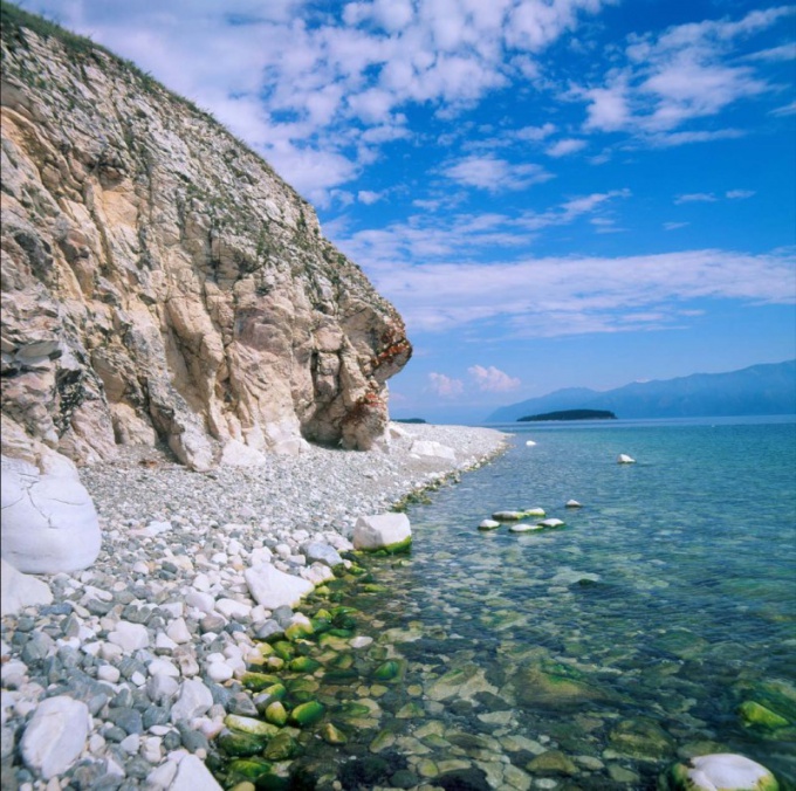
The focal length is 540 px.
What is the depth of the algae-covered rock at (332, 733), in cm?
546.9
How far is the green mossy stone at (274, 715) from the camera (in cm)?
574.8
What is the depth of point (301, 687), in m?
6.480
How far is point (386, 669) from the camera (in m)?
6.816
